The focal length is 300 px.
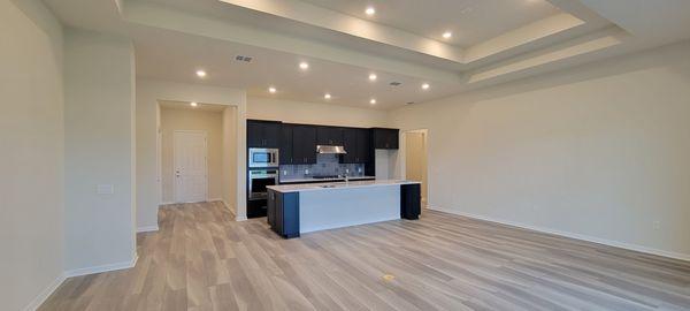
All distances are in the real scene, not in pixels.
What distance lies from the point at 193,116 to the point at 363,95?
4889mm

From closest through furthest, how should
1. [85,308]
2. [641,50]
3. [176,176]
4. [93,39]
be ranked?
1. [85,308]
2. [93,39]
3. [641,50]
4. [176,176]

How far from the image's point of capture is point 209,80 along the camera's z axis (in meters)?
5.70

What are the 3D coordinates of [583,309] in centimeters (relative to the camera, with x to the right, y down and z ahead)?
(216, 139, 270)

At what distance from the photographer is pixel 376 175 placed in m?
9.15

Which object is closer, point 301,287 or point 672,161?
point 301,287

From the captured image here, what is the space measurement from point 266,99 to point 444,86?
441 centimetres

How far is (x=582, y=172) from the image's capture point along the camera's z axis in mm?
4973

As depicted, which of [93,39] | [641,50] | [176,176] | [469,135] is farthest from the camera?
[176,176]

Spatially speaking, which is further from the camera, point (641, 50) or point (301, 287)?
point (641, 50)

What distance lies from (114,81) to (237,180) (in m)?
3.09

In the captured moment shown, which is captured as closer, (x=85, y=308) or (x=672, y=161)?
(x=85, y=308)

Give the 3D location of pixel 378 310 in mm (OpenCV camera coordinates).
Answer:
(305, 1392, 2686)

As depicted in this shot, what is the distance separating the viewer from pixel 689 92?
3.97 meters

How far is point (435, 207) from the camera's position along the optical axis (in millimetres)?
7645

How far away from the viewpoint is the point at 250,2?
11.2 feet

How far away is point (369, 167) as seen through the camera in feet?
29.6

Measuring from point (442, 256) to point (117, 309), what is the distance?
12.1 feet

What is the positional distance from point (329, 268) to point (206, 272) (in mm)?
1476

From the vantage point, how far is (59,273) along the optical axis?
3.24m

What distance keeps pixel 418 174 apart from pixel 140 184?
7.72 m

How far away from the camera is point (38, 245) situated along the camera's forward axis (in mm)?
2803

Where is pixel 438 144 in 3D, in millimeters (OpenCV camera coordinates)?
(2378, -277, 7570)
